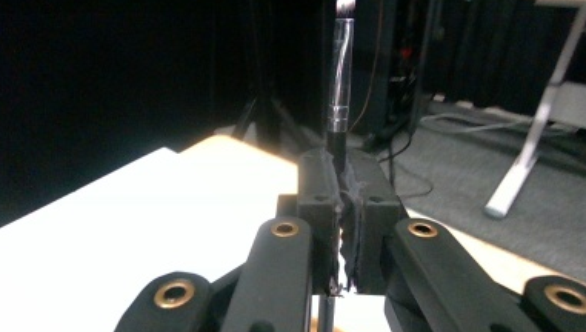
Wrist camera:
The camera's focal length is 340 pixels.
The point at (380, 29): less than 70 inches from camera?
Yes
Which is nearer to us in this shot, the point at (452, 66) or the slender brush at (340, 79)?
slender brush at (340, 79)
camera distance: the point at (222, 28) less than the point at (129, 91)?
No
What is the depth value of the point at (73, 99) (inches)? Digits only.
34
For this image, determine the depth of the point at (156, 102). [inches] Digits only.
42
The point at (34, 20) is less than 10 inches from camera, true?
No
